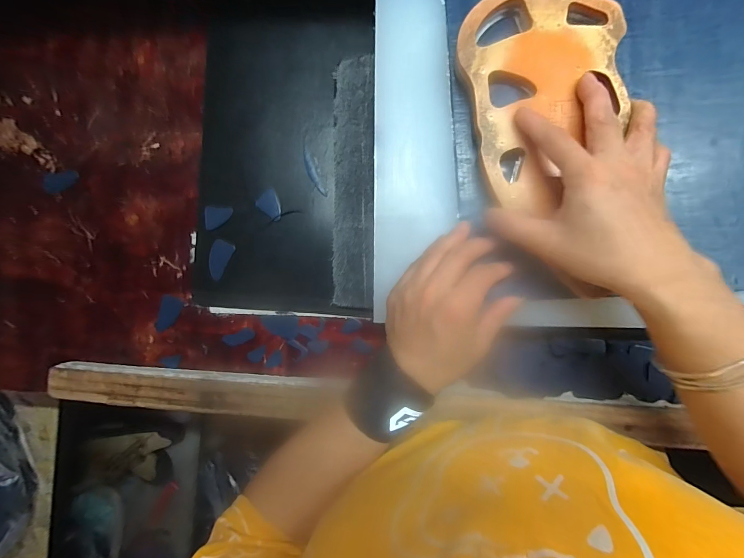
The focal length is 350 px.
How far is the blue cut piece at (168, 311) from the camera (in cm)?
36.9
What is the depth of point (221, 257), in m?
0.357
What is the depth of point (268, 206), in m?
0.349
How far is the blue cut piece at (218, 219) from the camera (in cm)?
35.8
